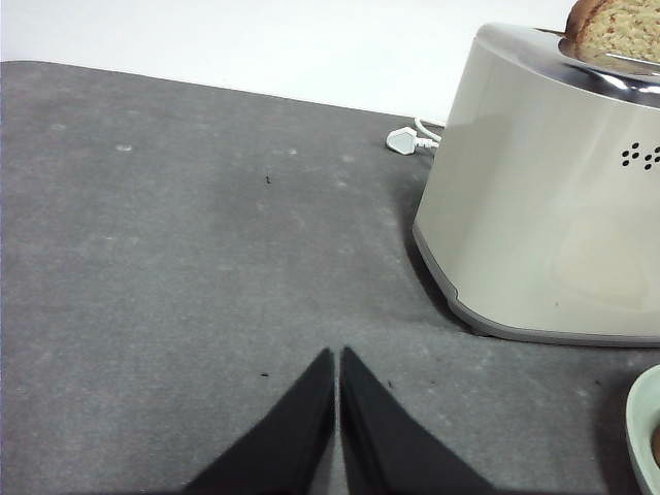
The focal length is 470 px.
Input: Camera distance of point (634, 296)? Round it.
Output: That's 30 cm.
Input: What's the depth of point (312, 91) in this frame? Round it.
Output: Approximately 72 cm.
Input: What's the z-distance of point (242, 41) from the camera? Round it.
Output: Maybe 66 cm.
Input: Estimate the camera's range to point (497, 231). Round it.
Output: Somewhere near 29 cm.
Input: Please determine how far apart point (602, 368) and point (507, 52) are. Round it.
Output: Around 22 cm.
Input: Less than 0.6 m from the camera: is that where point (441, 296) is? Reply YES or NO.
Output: YES
